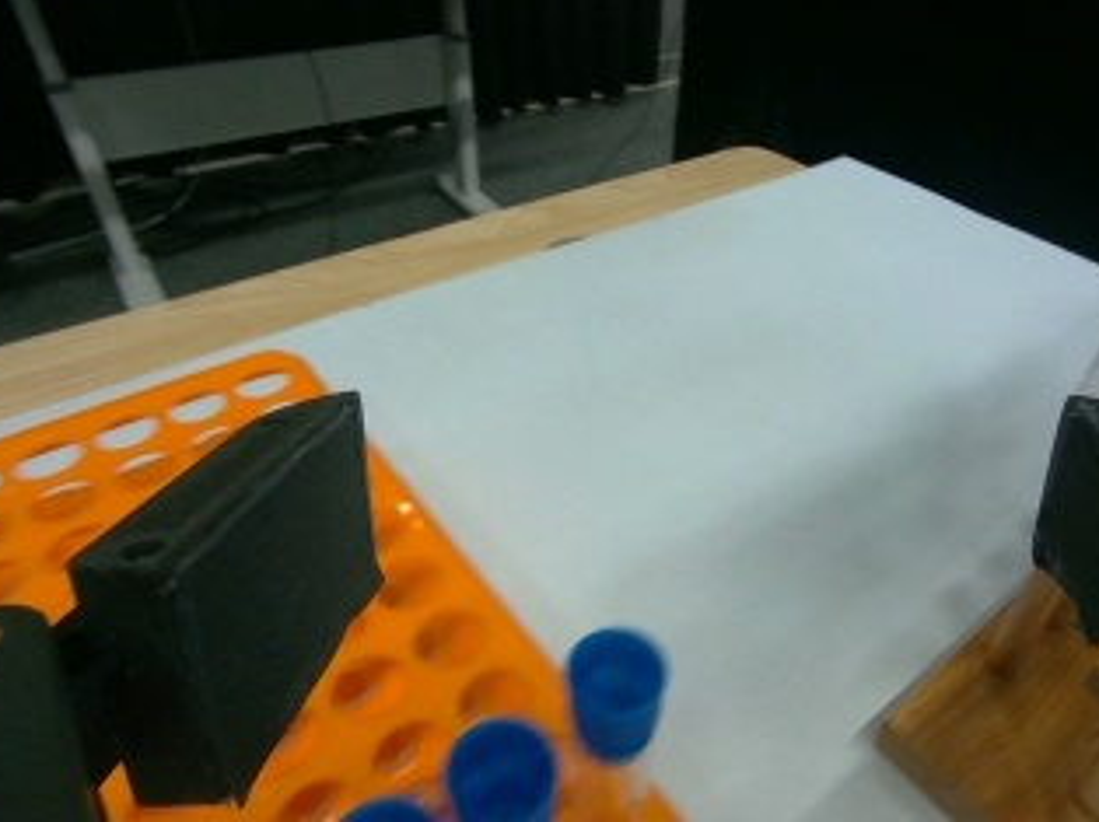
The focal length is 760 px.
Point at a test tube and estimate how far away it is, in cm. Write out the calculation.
Position in the image: (614, 666)
Edge pixels: (575, 724), (656, 724)
Size in the image = 656 - 575 = 81 px
Actual size ~ 1.2 cm
Distance from the camera = focal length * actual size / size in the image = 760 * 1.2 / 81 = 11.3 cm
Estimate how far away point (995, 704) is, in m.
0.229
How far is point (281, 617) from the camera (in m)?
0.074
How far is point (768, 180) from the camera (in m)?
0.617
